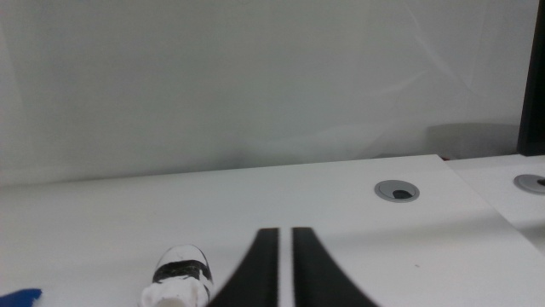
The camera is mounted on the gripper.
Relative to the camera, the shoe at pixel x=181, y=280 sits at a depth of 0.277 m.
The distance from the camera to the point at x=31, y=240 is 0.448 m.
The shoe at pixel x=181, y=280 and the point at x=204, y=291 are 0.035 m apart.
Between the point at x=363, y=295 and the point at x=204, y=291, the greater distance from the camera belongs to the point at x=204, y=291.
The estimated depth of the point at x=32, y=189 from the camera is 0.560 m.
